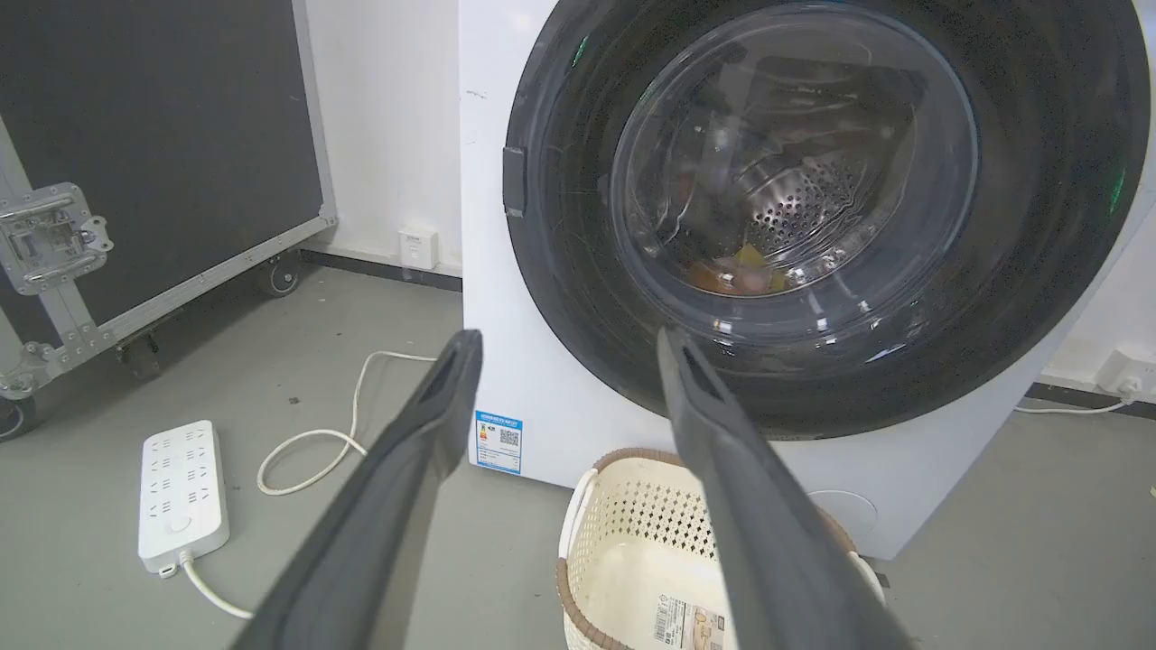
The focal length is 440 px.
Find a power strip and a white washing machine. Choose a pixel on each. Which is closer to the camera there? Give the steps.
Power strip: at (182, 484), depth ≈ 59.9 cm
White washing machine: at (833, 181), depth ≈ 40.9 cm
Comparison: 40.9 < 59.9
Closer: white washing machine
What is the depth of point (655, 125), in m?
0.411
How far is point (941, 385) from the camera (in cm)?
39.5
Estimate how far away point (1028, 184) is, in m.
0.323
